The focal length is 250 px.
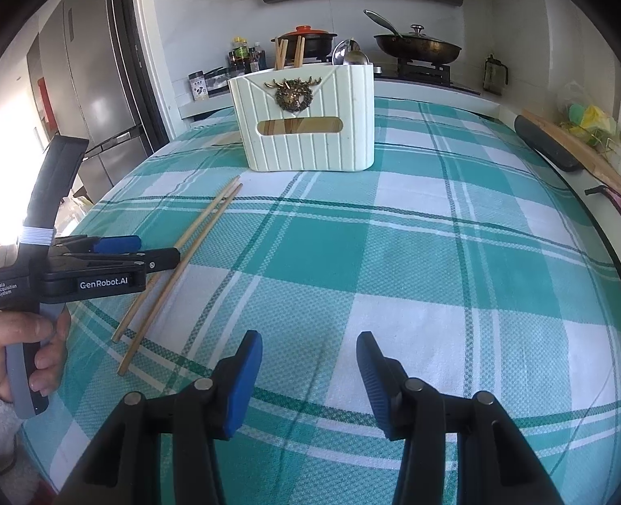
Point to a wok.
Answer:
(418, 46)

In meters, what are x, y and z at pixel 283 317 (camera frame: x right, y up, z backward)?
(-0.017, -0.041, -0.153)

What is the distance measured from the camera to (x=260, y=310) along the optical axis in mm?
158

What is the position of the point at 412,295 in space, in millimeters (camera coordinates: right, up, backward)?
(68, -28, -154)

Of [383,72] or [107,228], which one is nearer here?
[107,228]

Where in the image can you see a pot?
(309, 36)

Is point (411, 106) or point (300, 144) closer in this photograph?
point (300, 144)

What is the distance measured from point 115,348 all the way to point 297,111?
0.916 feet

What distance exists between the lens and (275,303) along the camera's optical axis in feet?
0.53

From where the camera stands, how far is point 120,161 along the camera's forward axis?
851 millimetres

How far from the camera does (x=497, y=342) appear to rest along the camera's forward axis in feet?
0.39

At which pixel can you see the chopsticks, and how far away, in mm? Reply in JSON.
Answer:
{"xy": [206, 231], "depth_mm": 226}

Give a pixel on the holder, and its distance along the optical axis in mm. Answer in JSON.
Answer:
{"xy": [309, 123], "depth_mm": 243}

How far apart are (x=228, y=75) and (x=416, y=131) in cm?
82.0

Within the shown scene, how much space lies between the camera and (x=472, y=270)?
161 mm

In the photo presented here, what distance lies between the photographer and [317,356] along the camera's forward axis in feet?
0.43

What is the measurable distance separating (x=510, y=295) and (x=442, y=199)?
122 mm

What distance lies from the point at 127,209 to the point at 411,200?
0.39 metres

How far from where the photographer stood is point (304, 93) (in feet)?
0.71

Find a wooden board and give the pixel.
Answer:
[576, 148]

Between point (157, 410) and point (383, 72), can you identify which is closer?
point (157, 410)

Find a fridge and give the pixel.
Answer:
(98, 91)

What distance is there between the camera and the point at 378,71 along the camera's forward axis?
0.61m
